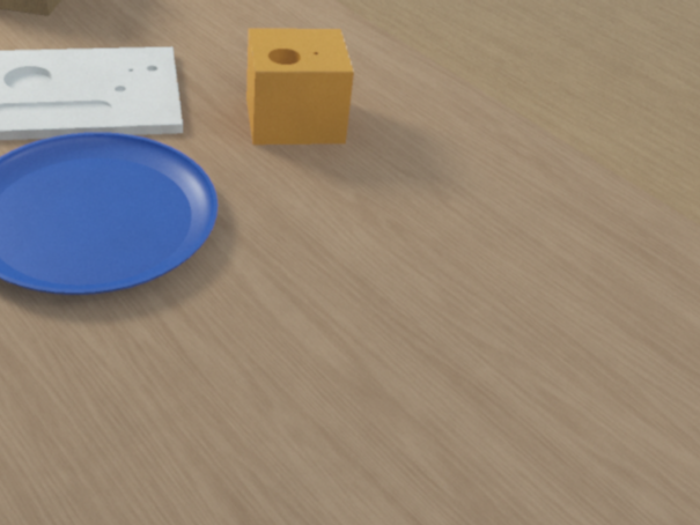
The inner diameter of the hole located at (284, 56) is 2.5 centimeters.
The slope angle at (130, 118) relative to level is 0°.
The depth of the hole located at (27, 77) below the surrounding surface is 0.7 centimeters.
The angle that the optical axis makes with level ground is 41°.
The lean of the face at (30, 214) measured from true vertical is 90°.
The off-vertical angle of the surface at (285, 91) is 0°.
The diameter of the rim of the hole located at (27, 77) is 3.9 centimeters.
